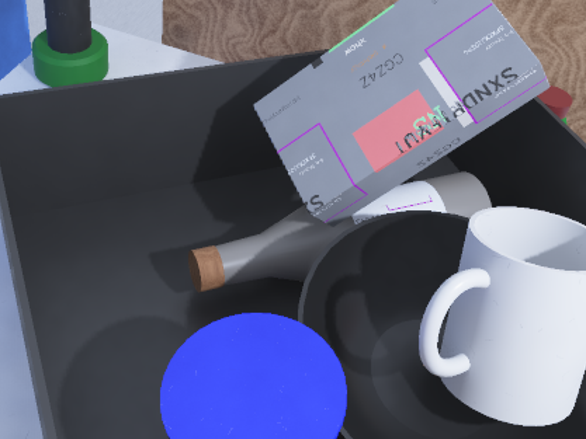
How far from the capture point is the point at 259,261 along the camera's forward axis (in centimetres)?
54.7

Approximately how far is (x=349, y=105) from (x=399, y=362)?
0.564 feet

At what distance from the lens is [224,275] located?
0.539 meters

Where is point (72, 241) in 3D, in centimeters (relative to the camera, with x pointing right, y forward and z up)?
(-17.0, 58.8, -1.7)

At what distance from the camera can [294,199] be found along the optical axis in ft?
2.142

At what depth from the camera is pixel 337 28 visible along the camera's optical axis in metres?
1.001

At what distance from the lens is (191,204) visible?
633mm

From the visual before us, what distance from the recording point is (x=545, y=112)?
0.588 metres

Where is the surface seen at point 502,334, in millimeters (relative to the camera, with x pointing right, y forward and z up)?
(112, 430, -61)

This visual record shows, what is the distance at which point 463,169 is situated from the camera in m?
0.702

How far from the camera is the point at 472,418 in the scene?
0.490 metres

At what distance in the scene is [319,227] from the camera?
1.816 ft

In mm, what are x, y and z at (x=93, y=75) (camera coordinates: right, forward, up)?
(-190, 717, 138)
